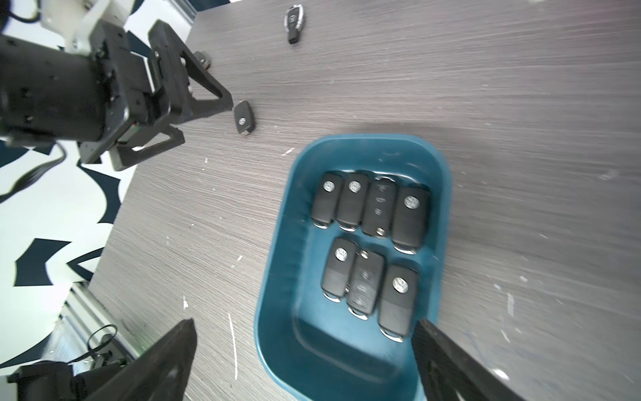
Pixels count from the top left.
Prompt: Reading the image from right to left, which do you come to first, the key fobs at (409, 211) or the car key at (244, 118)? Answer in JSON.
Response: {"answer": "the key fobs"}

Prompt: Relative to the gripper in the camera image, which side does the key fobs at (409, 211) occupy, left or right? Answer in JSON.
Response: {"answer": "right"}

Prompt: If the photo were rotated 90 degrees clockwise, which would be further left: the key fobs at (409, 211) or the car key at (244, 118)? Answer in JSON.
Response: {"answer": "the key fobs"}

